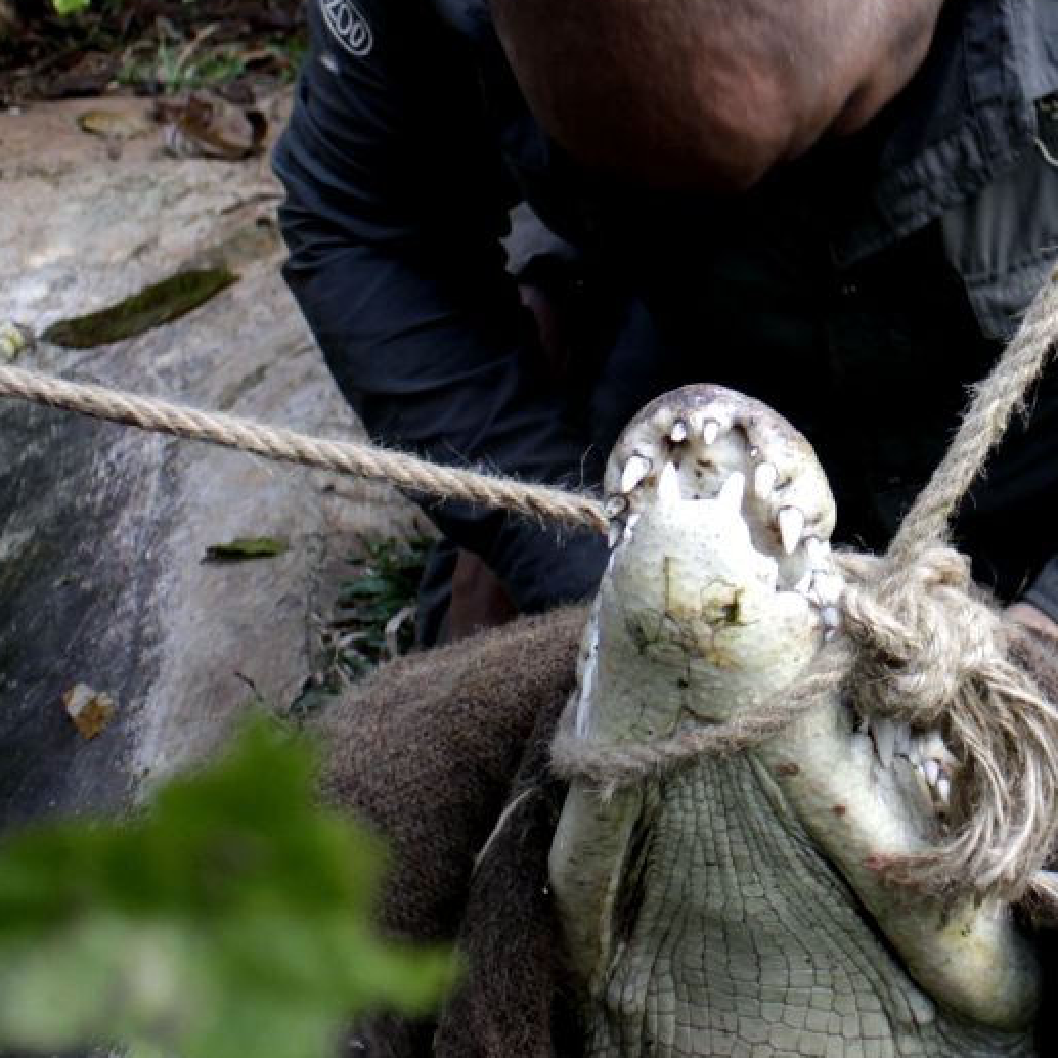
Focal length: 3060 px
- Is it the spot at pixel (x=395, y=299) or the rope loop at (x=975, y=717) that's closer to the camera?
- The rope loop at (x=975, y=717)
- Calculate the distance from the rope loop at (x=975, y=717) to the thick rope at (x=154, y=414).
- 0.41 m
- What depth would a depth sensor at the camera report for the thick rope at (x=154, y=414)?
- 1.41 m
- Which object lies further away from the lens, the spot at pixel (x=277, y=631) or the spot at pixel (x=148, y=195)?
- The spot at pixel (x=148, y=195)
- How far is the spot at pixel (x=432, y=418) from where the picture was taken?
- 1.93 m
